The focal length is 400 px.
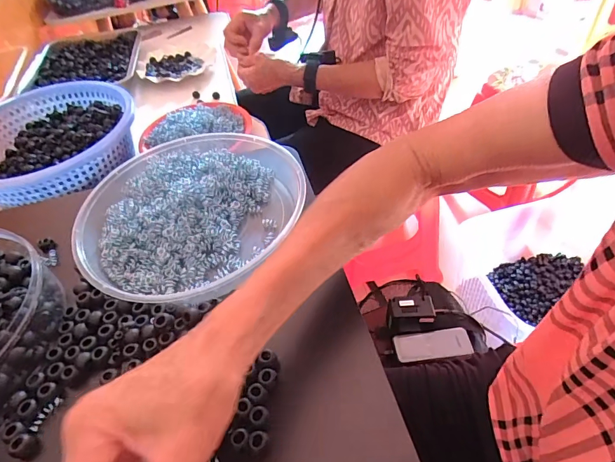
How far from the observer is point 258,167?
18.79 inches

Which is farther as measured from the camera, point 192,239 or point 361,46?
point 361,46

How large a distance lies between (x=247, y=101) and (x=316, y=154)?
24.5 cm

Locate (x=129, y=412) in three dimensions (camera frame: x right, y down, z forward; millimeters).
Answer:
(-87, 89, 196)

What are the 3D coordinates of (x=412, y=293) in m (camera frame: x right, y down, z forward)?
(0.219, 0.130, 0.838)

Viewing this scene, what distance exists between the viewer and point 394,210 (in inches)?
12.52

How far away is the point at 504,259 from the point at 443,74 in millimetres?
724

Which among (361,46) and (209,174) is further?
(361,46)

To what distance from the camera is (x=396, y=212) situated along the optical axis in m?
0.32

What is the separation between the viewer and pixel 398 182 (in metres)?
0.31

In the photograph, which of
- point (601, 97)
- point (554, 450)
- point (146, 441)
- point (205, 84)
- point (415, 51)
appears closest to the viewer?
point (146, 441)

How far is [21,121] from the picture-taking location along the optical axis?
0.72m

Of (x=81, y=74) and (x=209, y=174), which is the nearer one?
(x=209, y=174)

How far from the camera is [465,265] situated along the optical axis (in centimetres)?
127.0

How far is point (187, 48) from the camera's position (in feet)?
3.38

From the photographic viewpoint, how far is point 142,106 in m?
0.88

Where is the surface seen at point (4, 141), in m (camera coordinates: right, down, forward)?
(-0.528, -0.156, 0.697)

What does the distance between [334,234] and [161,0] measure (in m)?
1.21

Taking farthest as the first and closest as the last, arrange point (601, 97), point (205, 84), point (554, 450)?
point (205, 84), point (554, 450), point (601, 97)

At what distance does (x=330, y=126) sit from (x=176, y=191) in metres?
0.51

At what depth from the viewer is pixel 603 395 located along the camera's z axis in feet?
0.92

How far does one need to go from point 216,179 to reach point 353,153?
46.2cm

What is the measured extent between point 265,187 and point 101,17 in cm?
104.2
